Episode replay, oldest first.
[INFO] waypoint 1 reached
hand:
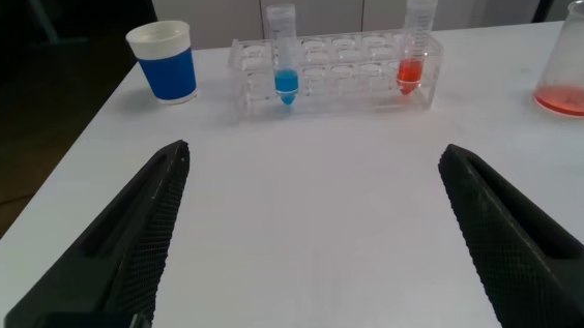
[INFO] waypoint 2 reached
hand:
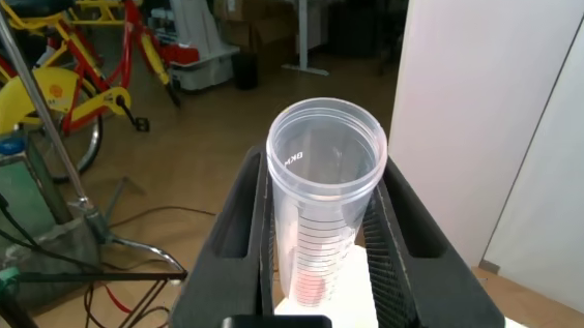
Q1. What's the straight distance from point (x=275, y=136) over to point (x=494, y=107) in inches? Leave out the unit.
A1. 38.4

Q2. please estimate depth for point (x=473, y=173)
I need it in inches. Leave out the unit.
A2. 40.4

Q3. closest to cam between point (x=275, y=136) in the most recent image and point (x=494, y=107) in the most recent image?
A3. point (x=275, y=136) in the most recent image

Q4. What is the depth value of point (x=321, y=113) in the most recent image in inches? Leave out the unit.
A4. 4.1

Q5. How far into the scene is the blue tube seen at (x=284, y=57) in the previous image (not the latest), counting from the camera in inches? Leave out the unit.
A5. 15.1

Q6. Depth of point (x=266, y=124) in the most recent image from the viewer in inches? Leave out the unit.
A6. 94.9

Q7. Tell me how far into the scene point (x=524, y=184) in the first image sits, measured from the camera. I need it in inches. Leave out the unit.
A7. 12.1

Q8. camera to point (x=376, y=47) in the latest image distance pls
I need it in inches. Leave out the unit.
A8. 138.4

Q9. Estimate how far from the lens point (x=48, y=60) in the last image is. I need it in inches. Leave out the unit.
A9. 74.5

